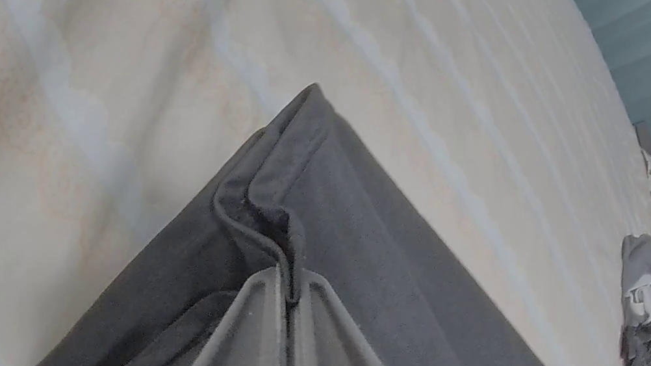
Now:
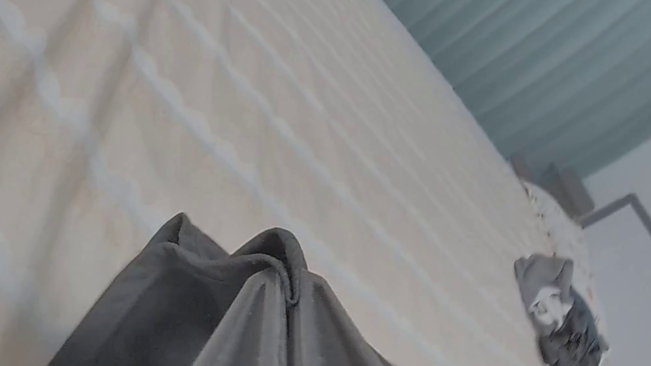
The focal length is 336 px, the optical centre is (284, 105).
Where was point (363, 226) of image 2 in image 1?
[499, 157]
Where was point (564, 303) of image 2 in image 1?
out of view
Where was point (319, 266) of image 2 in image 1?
[450, 194]
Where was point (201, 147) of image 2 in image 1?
[339, 31]
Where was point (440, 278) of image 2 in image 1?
[560, 234]
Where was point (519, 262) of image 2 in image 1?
[628, 240]
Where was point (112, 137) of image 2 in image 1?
[238, 5]
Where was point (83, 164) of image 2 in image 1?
[203, 30]
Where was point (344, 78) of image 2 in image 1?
out of view
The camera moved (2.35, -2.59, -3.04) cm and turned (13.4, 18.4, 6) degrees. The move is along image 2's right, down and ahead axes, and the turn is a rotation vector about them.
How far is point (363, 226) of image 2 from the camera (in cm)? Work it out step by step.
In image 1: (499, 157)
Lens distortion: too large to triangulate
Depth by eye ≈ 30.9 cm
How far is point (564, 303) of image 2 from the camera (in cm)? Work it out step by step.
In image 1: out of view, so can't triangulate
Depth by eye ≈ 49.9 cm
